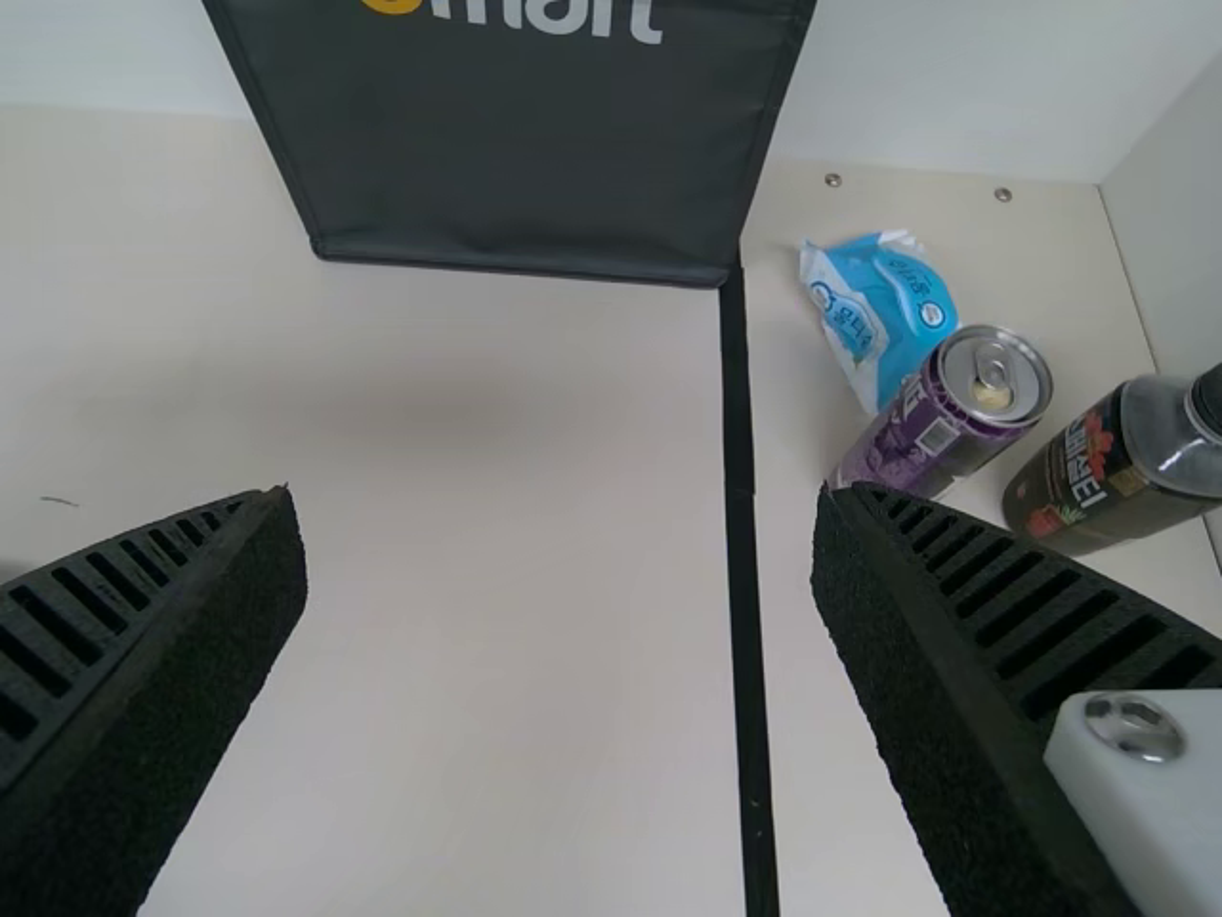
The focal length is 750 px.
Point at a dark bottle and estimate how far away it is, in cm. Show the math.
Position in the image: (1100, 469)
Opposite edges: (1101, 400), (1138, 537)
Span in pixels = sqrt((1138 - 1101)^2 + (537 - 400)^2) = 142 px
Real span: about 7.8 cm
Depth = focal length * real span / span in pixels = 750 * 7.8 / 142 = 41.2 cm
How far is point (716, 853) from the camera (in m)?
0.386
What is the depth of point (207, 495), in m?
0.448
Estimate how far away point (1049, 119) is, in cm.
55.6
